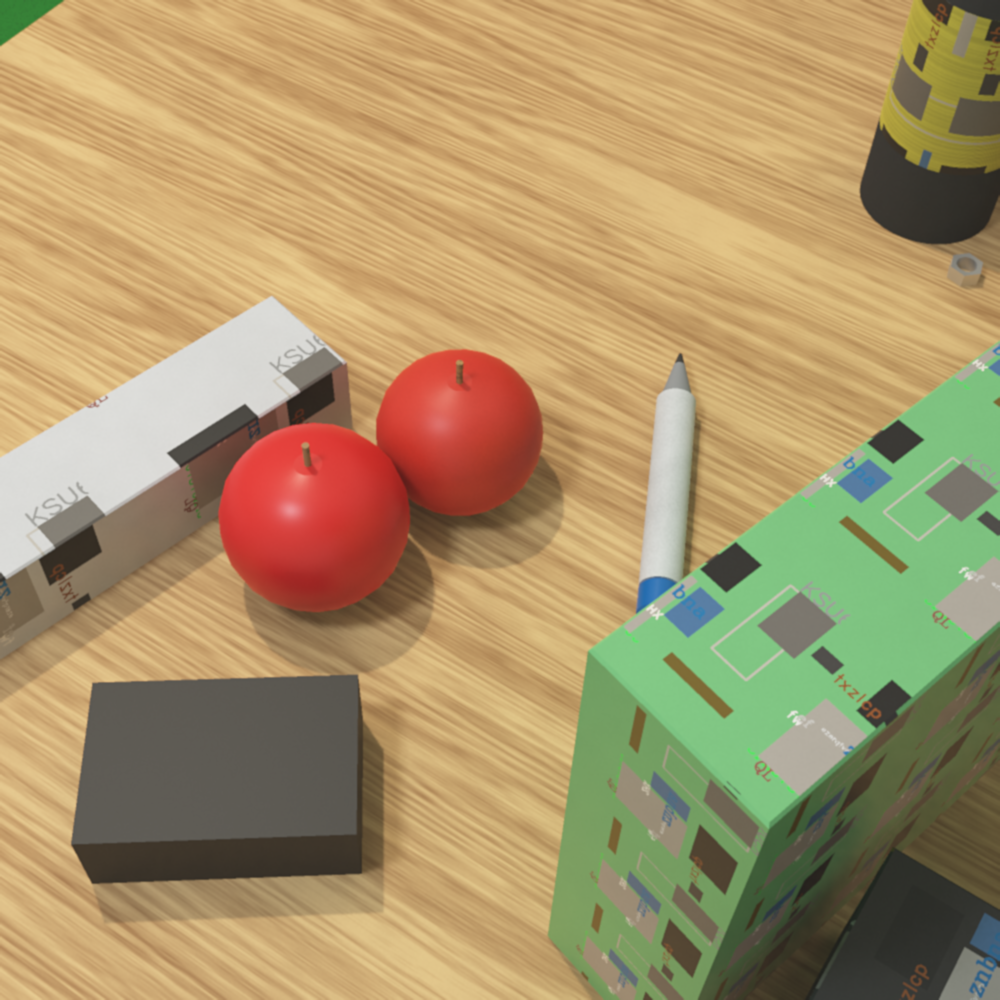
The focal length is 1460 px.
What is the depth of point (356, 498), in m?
0.49
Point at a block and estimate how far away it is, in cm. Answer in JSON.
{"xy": [221, 779], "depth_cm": 45.4}
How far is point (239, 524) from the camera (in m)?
0.49
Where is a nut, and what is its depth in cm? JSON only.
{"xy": [966, 264], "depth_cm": 63.7}
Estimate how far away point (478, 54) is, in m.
0.72
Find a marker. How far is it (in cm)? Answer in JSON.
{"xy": [668, 488], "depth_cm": 54.5}
